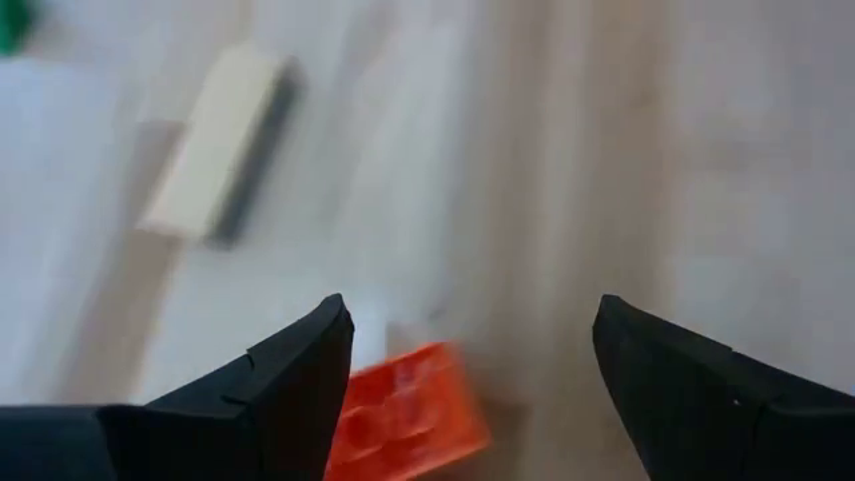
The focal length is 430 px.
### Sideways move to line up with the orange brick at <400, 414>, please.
left by 0.019 metres

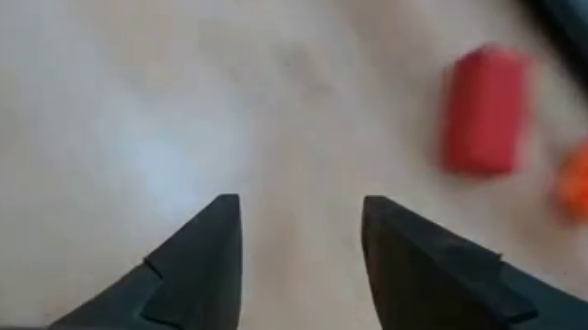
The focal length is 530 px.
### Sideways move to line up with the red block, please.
right by 0.105 metres

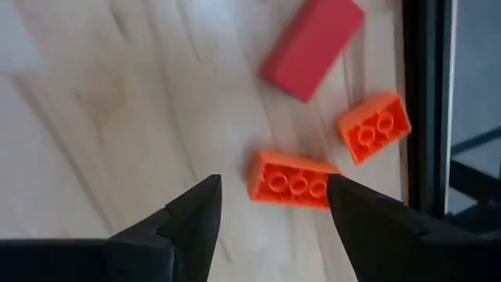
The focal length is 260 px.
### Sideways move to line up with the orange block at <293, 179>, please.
right by 0.017 metres

